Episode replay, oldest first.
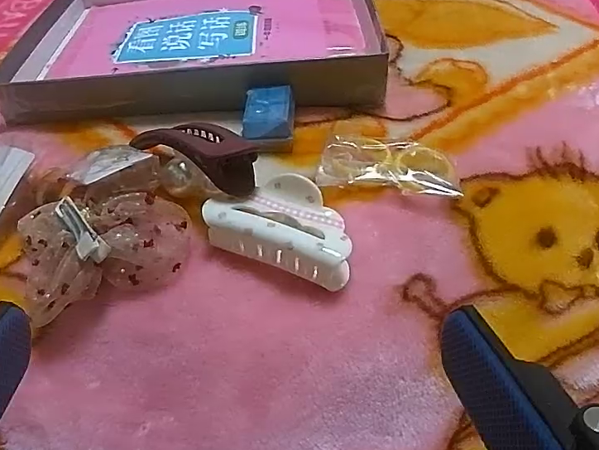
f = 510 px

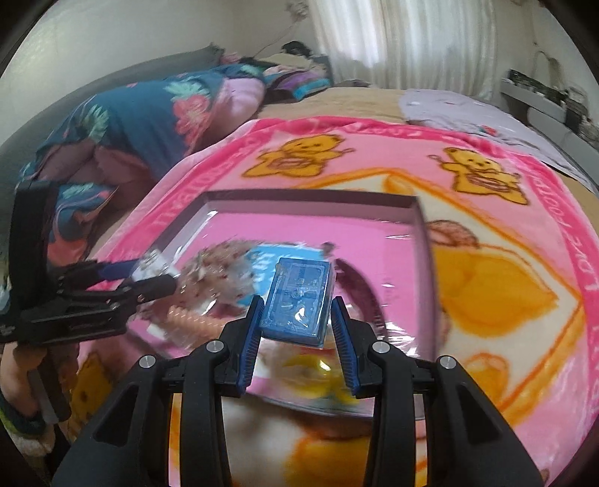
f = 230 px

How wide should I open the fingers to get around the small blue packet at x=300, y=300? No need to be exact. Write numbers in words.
Three centimetres.
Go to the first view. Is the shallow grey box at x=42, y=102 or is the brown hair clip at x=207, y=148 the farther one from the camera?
The shallow grey box.
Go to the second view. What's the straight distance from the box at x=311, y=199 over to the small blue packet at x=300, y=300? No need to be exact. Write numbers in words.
Twenty centimetres.
